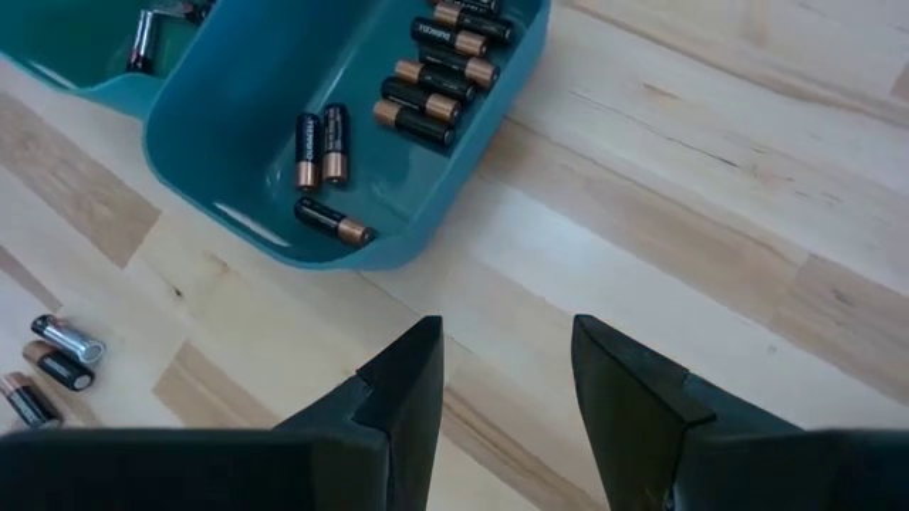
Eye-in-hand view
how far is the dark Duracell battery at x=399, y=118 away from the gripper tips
Approx. 19.0 cm.
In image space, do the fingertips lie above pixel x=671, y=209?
No.
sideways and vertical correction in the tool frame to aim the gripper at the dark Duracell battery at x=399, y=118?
Left: 4.6 cm, then up: 4.0 cm.
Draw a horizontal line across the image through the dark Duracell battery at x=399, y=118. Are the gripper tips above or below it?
Below.
